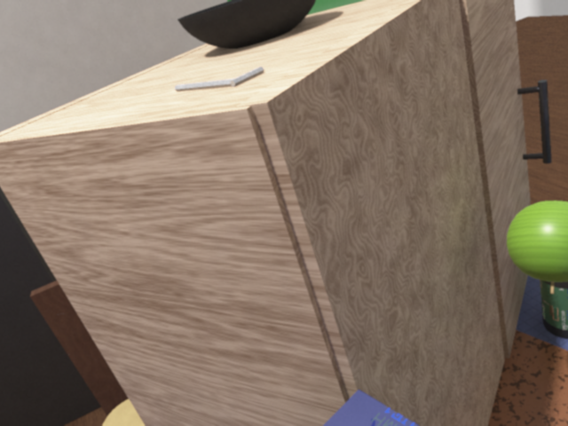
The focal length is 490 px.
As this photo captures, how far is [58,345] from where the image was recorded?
1.771m

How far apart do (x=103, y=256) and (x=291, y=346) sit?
0.489 ft

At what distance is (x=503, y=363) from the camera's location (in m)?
0.604

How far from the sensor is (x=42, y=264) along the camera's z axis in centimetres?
166.0

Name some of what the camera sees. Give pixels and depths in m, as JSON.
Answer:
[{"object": "bowl", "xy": [245, 21], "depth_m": 0.372}, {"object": "hex key", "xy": [221, 82], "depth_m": 0.267}]

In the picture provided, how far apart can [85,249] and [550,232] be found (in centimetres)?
35.4

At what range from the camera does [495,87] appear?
1.734 feet

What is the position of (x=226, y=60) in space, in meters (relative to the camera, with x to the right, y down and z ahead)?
(-0.043, -0.114, 0.366)

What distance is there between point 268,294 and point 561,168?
264.4 centimetres

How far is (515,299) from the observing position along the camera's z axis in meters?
0.638

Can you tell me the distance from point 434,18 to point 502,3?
246 mm

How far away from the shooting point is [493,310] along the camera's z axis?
552 mm

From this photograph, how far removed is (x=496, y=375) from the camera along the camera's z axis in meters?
0.572

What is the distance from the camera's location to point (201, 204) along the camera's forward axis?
25.5cm

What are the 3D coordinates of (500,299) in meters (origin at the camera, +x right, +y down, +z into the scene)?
(0.254, 0.101, 0.567)

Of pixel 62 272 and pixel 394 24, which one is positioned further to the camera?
pixel 62 272
